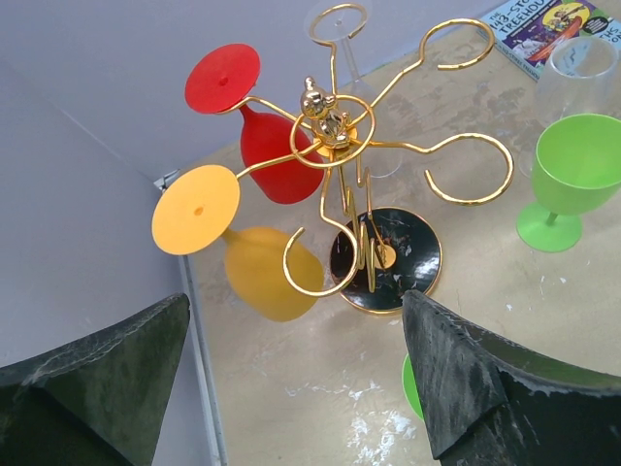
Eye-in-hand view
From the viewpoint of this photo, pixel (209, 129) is 28.0 inches away.
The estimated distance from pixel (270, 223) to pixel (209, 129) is 9.3 inches.
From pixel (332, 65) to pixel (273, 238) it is 6.0 inches.
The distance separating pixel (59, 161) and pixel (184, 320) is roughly 20.4 inches.
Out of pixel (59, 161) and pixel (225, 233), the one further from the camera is pixel (59, 161).
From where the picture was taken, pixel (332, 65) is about 11.9 inches away.
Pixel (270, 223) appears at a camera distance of 24.7 inches.
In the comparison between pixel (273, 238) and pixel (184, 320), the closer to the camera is pixel (184, 320).
